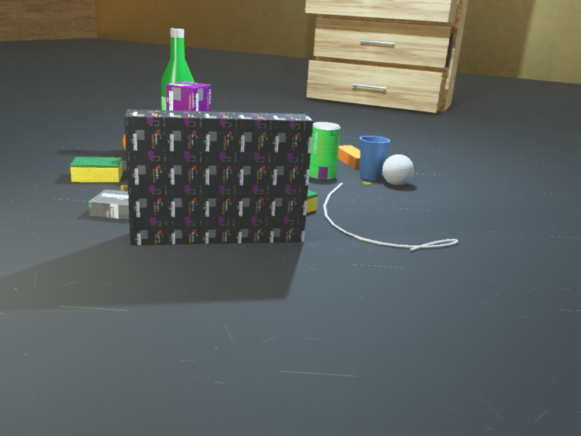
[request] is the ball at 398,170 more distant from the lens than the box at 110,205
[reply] Yes
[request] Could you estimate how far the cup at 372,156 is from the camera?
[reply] 1.234 m
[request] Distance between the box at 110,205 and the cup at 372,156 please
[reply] 0.595 m
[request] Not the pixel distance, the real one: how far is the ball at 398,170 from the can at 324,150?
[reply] 0.167 m
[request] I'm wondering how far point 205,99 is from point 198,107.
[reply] 0.033 m
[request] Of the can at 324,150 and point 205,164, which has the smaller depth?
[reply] Point 205,164
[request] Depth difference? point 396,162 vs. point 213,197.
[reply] 0.354 m
